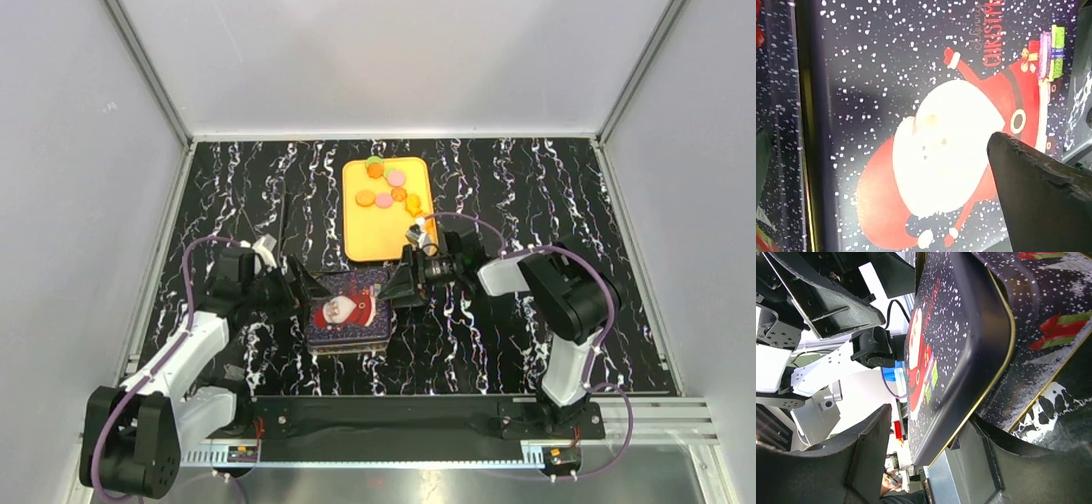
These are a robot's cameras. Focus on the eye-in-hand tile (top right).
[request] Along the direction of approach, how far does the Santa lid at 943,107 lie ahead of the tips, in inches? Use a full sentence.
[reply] Along the tool axis, the Santa lid at 943,107 sits beyond the tool tip by 0.9 in.
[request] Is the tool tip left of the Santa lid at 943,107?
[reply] Yes.
